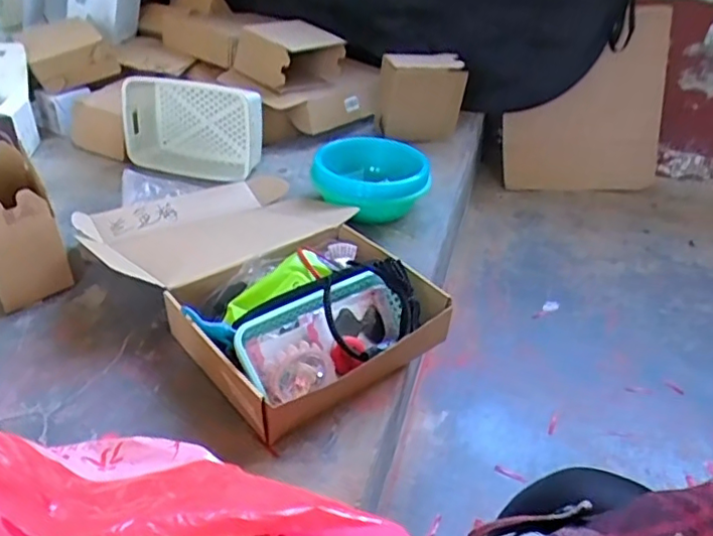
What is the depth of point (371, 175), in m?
1.193
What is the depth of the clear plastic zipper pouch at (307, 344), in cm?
82.5
